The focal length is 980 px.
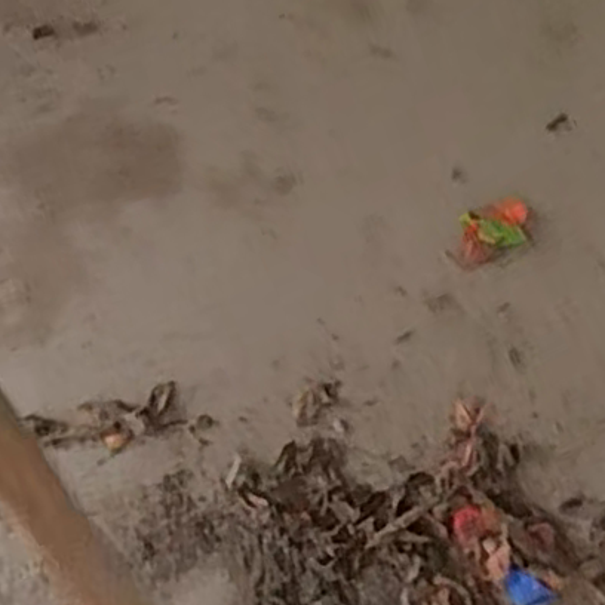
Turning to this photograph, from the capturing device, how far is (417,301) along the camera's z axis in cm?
138.3

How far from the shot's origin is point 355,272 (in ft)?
4.635

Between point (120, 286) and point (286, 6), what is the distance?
60.0cm

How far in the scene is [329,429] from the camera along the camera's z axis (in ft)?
4.251

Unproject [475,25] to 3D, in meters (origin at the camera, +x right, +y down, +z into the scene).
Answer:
(0.286, -0.458, 1.625)

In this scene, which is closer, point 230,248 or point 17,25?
point 230,248

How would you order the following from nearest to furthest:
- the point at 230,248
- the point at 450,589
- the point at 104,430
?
the point at 450,589 → the point at 104,430 → the point at 230,248

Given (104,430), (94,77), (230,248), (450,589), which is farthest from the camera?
(94,77)

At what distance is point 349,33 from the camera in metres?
1.665

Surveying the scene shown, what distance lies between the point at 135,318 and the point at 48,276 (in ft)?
0.479

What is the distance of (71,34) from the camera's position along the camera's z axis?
163.5 cm

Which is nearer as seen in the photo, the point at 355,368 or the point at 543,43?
the point at 355,368

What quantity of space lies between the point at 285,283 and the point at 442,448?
13.09 inches

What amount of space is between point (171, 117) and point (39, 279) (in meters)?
0.383

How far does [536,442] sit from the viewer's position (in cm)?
126.9

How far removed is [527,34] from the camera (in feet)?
5.205

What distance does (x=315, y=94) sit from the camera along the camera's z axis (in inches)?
65.07

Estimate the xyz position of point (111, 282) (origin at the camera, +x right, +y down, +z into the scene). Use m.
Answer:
(-0.277, -0.029, 1.414)

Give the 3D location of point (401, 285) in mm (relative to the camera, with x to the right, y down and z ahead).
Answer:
(140, -24, 1394)

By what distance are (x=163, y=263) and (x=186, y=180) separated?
0.162 metres

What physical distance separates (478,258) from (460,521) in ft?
1.327

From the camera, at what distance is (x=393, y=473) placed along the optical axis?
1.256 metres

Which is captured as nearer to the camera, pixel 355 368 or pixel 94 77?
pixel 355 368
